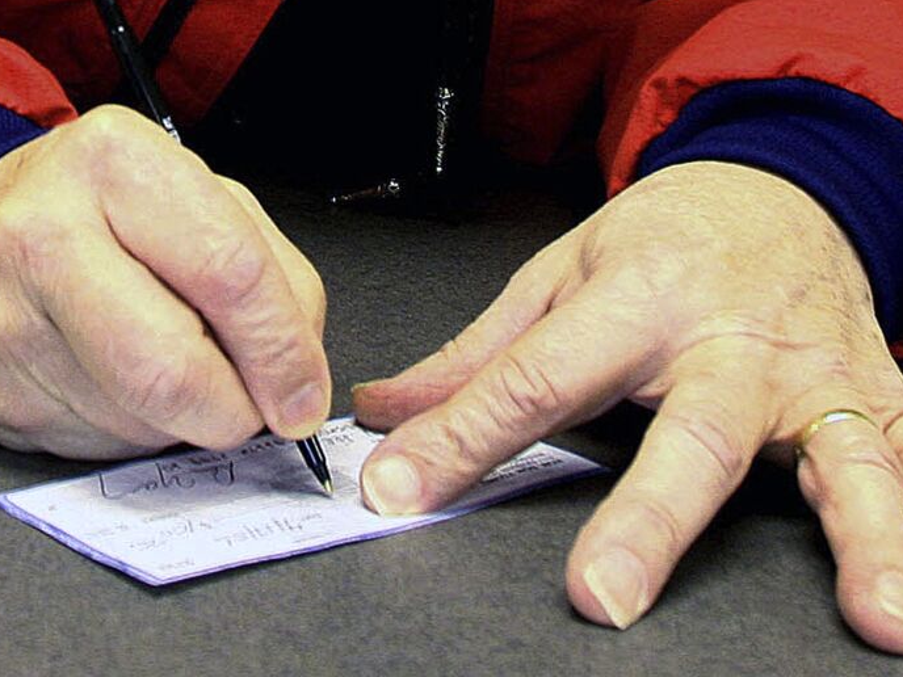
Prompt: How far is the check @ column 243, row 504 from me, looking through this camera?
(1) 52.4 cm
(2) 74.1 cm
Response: 1

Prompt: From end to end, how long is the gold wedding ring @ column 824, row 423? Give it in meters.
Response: 0.018 m

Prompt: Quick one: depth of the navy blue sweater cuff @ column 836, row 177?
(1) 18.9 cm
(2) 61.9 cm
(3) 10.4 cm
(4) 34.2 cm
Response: 2

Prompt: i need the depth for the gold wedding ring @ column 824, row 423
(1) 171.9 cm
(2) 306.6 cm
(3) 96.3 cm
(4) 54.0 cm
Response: 4

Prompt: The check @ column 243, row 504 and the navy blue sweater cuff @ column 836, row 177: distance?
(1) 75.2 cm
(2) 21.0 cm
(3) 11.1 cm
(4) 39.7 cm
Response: 2

